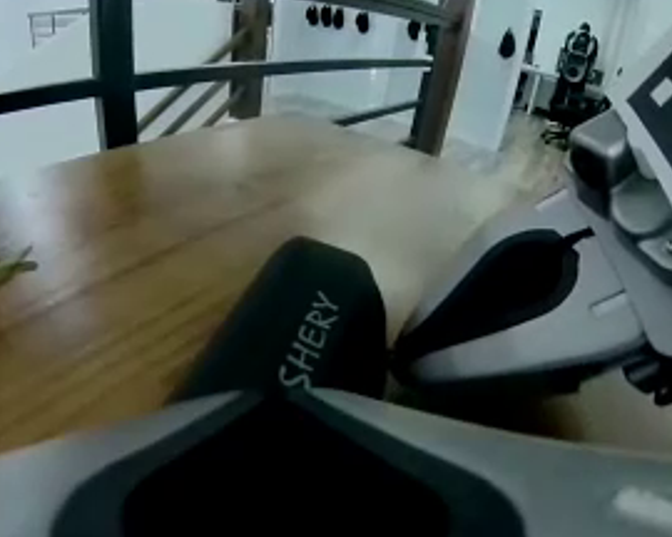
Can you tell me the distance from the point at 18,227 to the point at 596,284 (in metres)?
0.361

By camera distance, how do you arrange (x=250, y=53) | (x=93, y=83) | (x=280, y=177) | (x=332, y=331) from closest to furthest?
1. (x=332, y=331)
2. (x=280, y=177)
3. (x=93, y=83)
4. (x=250, y=53)

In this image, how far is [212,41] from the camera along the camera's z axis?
2.148 meters

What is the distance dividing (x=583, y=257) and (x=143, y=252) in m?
0.256

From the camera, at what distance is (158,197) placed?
0.308 m

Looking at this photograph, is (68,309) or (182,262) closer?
(68,309)

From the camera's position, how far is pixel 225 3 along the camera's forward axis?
6.856 ft

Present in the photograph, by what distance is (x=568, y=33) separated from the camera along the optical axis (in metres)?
3.345

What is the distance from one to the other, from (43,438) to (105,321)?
0.248 ft

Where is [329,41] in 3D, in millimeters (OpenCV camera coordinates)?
(-3, -2509, 3695)

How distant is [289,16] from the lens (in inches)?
146.27

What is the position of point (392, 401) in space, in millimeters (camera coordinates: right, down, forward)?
(29, 67, 190)

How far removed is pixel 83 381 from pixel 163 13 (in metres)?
2.468

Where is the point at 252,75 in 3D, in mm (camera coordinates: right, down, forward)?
(-170, -409, 714)

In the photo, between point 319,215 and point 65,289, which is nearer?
point 65,289

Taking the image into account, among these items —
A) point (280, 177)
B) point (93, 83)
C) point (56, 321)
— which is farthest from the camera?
point (93, 83)

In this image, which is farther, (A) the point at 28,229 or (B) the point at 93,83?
(B) the point at 93,83

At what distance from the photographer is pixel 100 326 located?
18.7 cm

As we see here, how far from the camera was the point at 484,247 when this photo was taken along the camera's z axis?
17.8 centimetres

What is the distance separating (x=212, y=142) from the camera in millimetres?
439

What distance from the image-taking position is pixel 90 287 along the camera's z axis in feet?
0.682

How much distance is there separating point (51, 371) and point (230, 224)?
6.87 inches

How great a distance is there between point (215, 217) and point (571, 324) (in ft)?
0.845
